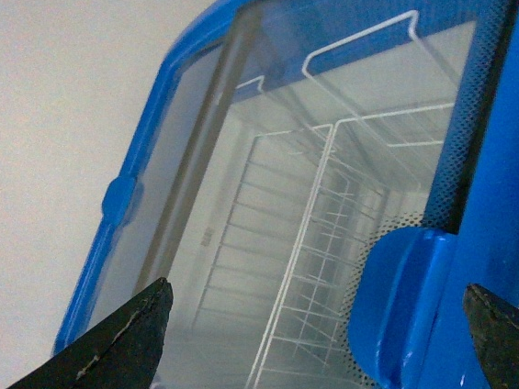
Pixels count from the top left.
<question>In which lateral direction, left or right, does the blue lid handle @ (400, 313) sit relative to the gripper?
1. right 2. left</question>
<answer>1</answer>
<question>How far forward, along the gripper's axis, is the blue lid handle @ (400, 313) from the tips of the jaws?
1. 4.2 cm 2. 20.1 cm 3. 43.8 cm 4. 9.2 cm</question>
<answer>1</answer>
